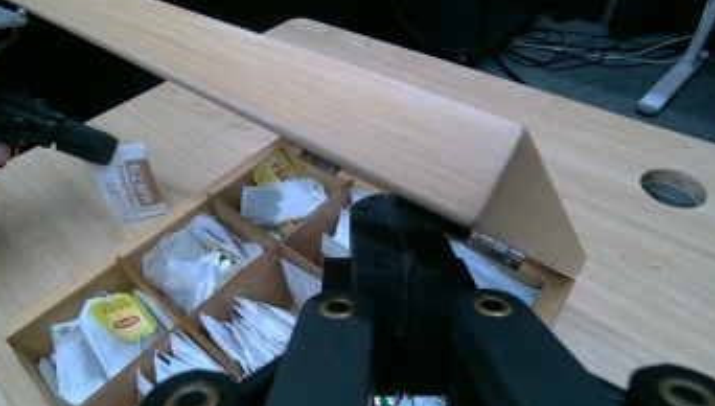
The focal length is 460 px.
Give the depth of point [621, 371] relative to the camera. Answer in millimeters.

I'd say 283 mm.

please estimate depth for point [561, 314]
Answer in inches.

Roughly 12.3 in from the viewpoint.

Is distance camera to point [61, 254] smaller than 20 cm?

no

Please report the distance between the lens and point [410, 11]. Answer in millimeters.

Around 1880 mm.

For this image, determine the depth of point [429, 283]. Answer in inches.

Its depth is about 3.0 in.

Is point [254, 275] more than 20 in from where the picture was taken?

no

